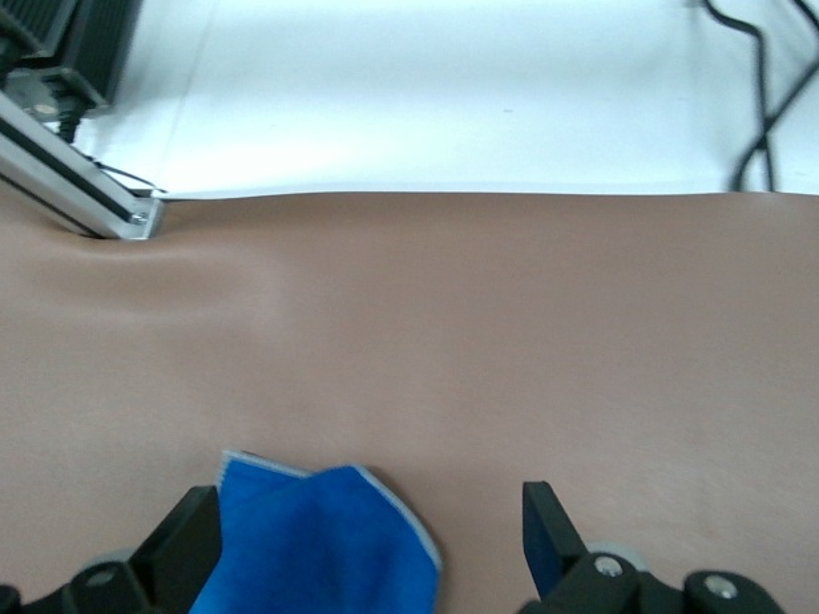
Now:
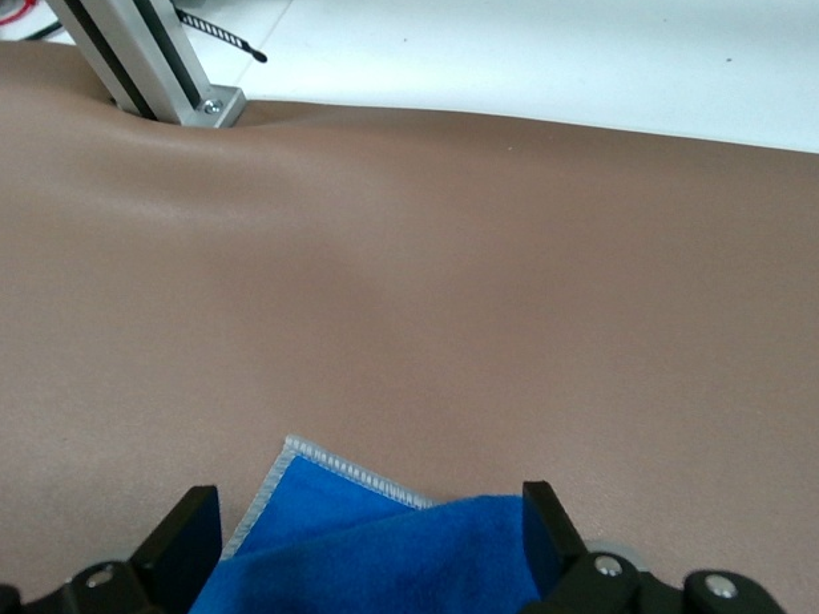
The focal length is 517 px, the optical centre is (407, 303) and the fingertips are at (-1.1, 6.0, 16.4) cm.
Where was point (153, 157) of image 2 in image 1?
[106, 268]
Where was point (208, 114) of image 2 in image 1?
[138, 225]
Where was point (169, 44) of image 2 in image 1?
[92, 187]
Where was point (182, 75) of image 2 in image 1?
[110, 203]
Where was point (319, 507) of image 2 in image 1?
[251, 487]
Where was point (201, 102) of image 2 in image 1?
[130, 216]
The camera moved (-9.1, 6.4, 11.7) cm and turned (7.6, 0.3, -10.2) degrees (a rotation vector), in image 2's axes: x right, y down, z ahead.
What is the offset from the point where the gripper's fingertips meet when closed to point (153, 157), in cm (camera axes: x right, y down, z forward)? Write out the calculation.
Same point in image 1: (106, 268)
Lens distortion: small
Without the rotation = (106, 268) rotated by (-7.6, -0.3, 10.2) degrees = (109, 283)
Parallax in y = 283 - 157 = 126 px
Pixels from centre = 283 - 303 = -20 px
Depth = (focal length × move down - pixels from centre × move ahead) / parallax = (517 × 6.4 - (-20) × 11.7) / 126 = (3308.8 - (-234)) / 126 = 3542.8 / 126 = 28.1 cm
Right of the camera ≈ -14.0 cm
Down from the camera ≈ -8.1 cm
From the fingertips = (right, down, depth) - fingertips = (-14.0, -8.1, 28.1) - (-1.1, 6.0, 16.4) = (-12.9, -14.1, 11.7) cm
Between the fingers? no
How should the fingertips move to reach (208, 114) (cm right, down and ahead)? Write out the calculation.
Same point in image 1: (138, 225)
Lens distortion: small
Without the rotation = (138, 225) rotated by (-7.6, -0.3, 10.2) degrees = (151, 248)
Parallax in y = 248 - 114 = 134 px
Pixels from centre = 248 - 303 = -55 px
Depth = (focal length × move down - pixels from centre × move ahead) / parallax = (517 × 6.4 - (-55) × 11.7) / 134 = (3308.8 - (-643.5)) / 134 = 3952.3 / 134 = 29.5 cm
Right of the camera ≈ -11.5 cm
Down from the camera ≈ -10.9 cm
From the fingertips = (right, down, depth) - fingertips = (-11.5, -10.9, 29.5) - (-1.1, 6.0, 16.4) = (-10.4, -16.9, 13.1) cm
Between the fingers? no
